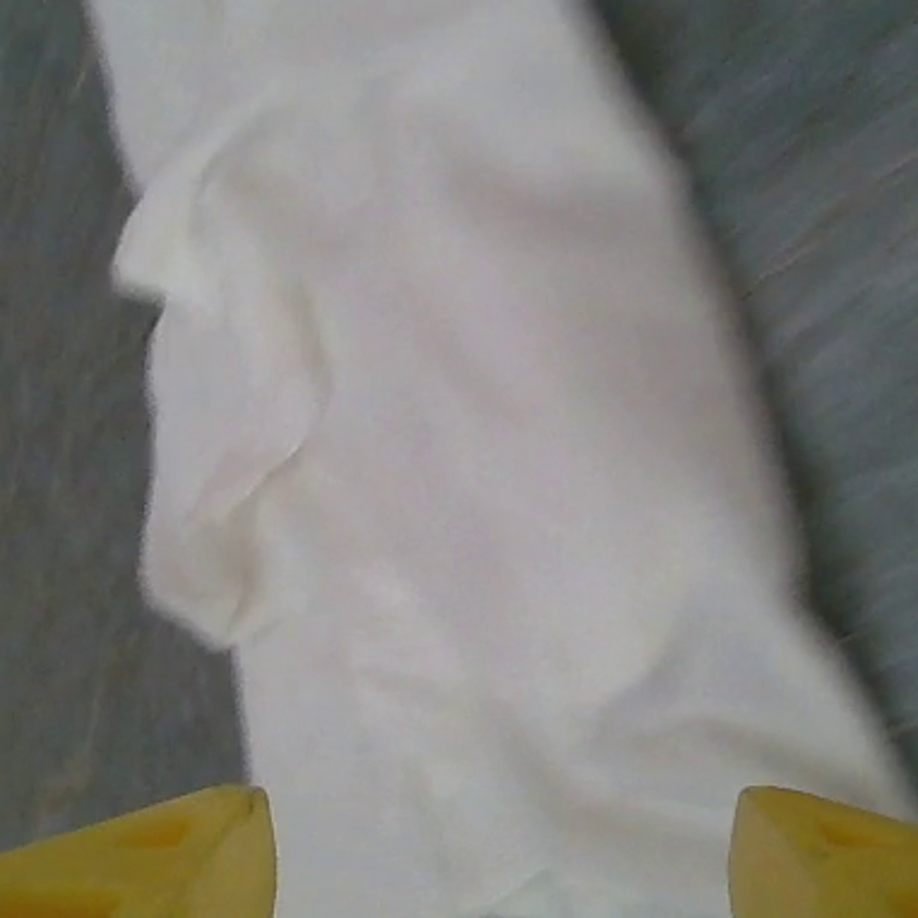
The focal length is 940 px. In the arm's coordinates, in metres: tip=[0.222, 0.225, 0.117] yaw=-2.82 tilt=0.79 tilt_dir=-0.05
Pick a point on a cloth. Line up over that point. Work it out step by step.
Cloth: pixel (472, 508)
Going straight down, the gripper lands at: (910, 590)
Offset right in the picture ≈ -0.102 m
Offset up in the picture ≈ 0.002 m
Picture right, in the arm's axes = (cos(yaw), sin(yaw)) = (cos(-2.82), sin(-2.82)) = (-0.949, -0.316)
Picture up, in the arm's axes = (-sin(yaw), cos(yaw)) = (0.316, -0.949)
Move = offset right × picture right + offset up × picture up = -0.102 × (-0.949, -0.316) + 0.002 × (0.316, -0.949) = (0.097, 0.030) m
New position = tip + move = (0.222, 0.225) + (0.097, 0.030) = (0.319, 0.255) m
Length of the move = √(0.097² + 0.030²) = 0.102 m
Already lined up (within 0.02 m)? 0.102 ≥ 0.02, so no
